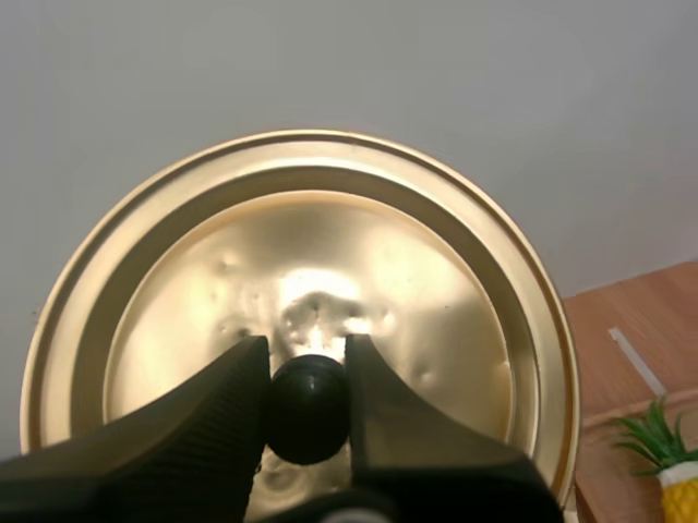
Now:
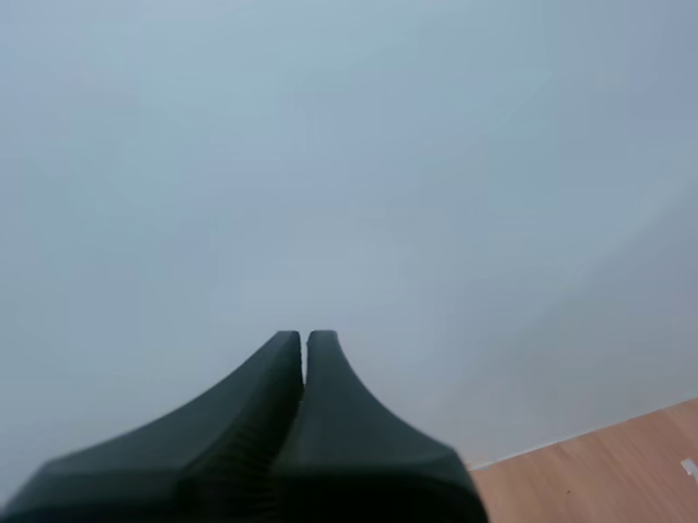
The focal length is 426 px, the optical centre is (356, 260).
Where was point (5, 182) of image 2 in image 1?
out of view
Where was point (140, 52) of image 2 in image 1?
out of view
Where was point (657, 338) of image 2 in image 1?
[601, 210]
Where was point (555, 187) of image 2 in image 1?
[515, 17]
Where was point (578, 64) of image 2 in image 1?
out of view
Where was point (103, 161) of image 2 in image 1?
out of view
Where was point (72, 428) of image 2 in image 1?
[5, 272]
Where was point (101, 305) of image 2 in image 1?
[16, 121]
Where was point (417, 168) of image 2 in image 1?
out of view
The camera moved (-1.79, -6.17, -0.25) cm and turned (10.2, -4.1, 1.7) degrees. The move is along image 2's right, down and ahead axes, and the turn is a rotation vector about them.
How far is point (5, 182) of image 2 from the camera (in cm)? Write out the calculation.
Same point in image 1: out of view, so can't triangulate
Depth ~ 22.3 cm
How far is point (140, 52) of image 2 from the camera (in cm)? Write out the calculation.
Same point in image 1: out of view, so can't triangulate
Depth ~ 19.9 cm
